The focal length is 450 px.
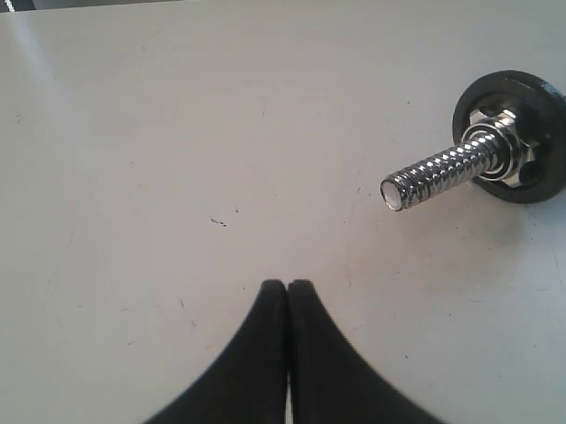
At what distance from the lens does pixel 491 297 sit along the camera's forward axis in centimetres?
27.3

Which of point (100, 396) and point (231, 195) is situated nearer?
point (100, 396)

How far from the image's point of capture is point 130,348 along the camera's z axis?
0.832 ft

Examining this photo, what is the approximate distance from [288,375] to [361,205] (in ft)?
0.81

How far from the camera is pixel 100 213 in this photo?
1.098 feet

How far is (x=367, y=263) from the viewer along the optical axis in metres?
0.29

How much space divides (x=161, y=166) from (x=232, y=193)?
7.1cm

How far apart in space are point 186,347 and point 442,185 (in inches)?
7.00

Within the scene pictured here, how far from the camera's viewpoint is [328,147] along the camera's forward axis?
1.258 ft

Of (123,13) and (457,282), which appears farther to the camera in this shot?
(123,13)

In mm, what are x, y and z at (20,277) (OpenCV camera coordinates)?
(-167, 42, 293)

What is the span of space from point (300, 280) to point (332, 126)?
0.17 metres

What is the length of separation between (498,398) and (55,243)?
0.28 m

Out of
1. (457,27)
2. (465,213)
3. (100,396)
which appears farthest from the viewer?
(457,27)

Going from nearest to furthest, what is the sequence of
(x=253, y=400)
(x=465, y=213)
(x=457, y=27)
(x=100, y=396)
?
(x=253, y=400) < (x=100, y=396) < (x=465, y=213) < (x=457, y=27)

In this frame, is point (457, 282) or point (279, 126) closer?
point (457, 282)

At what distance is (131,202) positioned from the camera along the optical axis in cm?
34.2

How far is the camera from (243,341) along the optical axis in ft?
0.28

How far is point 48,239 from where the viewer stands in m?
0.32

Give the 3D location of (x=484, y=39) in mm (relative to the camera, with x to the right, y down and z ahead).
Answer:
(228, -195, 511)

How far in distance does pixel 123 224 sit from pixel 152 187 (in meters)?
0.04

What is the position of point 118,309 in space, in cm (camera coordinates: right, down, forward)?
(-9.7, 5.8, 27.2)

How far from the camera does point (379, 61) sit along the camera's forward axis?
487 millimetres
